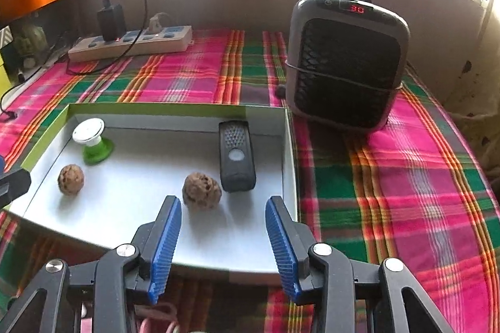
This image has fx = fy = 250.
Suppose the picture is drawn on a screen starting at its bottom row. Which shows up first, the black remote located at (237, 159) or the grey heater located at (347, 47)?
A. the black remote
B. the grey heater
-> A.
Were this image turned on its side counterclockwise, would the grey heater located at (347, 47) be shown above or below the black remote located at (237, 159)?
A. above
B. below
-> A.
Suppose I flip the picture like a mirror. Where does the grey heater located at (347, 47) land relative to the black remote located at (237, 159): left or right?
A. left
B. right
-> A.
Treating the picture as a map oriented with north at the top, which is further south: the black remote located at (237, 159) or the grey heater located at (347, 47)?
A. the black remote
B. the grey heater
-> A.
